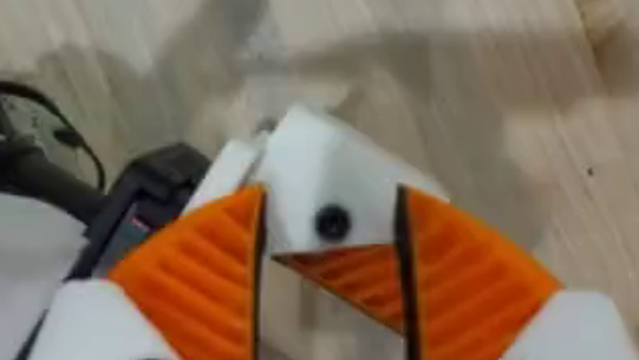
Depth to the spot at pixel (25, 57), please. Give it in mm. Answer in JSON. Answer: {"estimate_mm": 391}
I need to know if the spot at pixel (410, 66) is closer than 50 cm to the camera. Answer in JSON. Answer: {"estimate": true}
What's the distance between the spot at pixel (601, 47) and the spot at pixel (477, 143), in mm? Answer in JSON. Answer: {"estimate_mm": 74}
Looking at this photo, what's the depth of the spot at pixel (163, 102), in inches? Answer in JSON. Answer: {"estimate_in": 15.2}
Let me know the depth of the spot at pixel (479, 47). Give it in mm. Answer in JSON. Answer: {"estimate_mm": 364}
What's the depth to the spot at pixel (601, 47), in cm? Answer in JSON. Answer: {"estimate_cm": 35.8}
